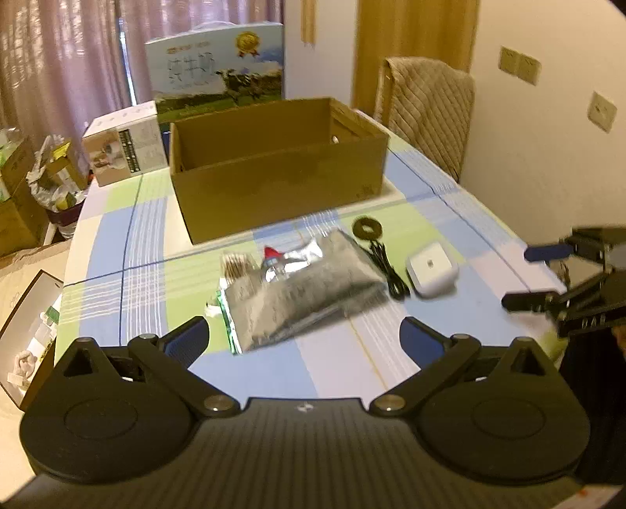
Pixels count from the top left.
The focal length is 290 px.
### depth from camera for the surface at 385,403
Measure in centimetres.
6.0 cm.

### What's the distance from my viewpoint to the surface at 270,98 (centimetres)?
56.3 cm.

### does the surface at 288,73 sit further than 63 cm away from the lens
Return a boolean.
True

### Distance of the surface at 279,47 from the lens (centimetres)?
48.5 cm.

